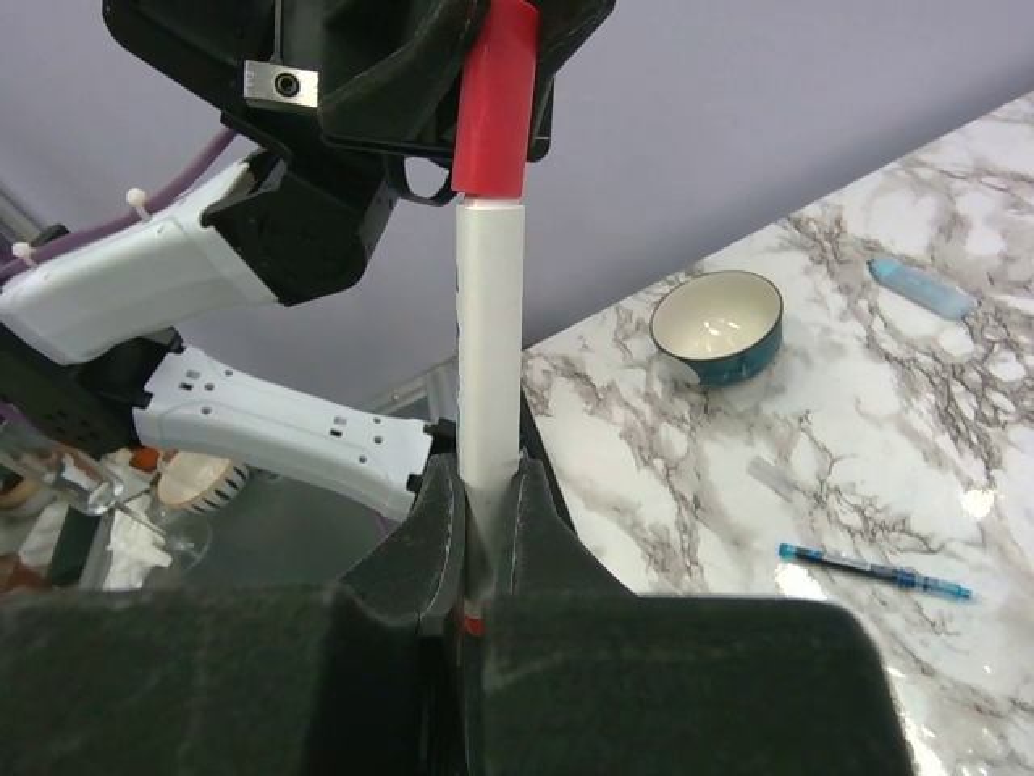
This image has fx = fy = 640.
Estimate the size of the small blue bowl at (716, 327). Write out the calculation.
Physical size ~ 10.7 cm
Edge pixels: (659, 349), (782, 308)
Size in pixels = sqrt((782 - 659)**2 + (349 - 308)**2) = 130 px
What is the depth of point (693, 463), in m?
0.55
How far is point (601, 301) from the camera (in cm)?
76.8
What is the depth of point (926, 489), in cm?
45.1
